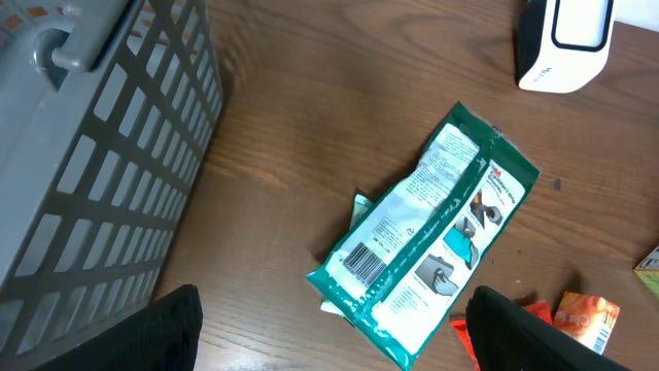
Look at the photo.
Would the claim 'the orange packet at (587, 313) sits to the left of the barcode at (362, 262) from the camera's view' be a mistake? Answer: Yes.
Is the barcode the wrong answer to 'which is more to the left in this image, the barcode or the orange packet at (587, 313)?' Answer: No.
